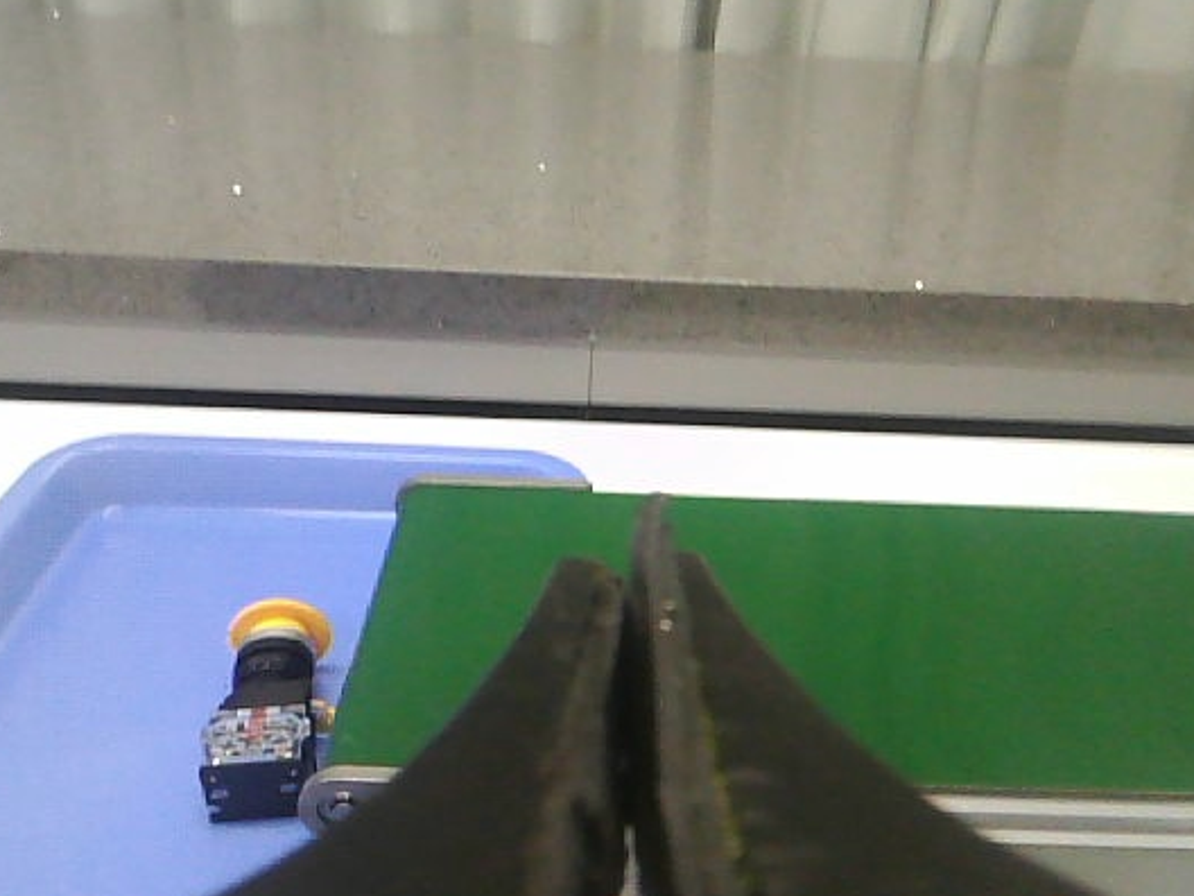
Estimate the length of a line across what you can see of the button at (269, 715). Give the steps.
True size ≈ 8.2 cm
Opposite edges: (241, 820), (301, 602)
Size in pixels = √((301 − 241)² + (820 − 602)²) = 226 px
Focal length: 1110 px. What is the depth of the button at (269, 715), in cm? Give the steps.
Depth = focal length × true size / size in pixels = 1110 × 8.2 / 226 = 40.3 cm
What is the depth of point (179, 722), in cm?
42.4
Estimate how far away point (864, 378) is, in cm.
63.0
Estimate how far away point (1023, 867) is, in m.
0.064
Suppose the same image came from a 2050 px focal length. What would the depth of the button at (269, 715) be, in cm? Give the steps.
Depth = focal length × true size / size in pixels = 2050 × 8.2 / 226 = 74.4 cm
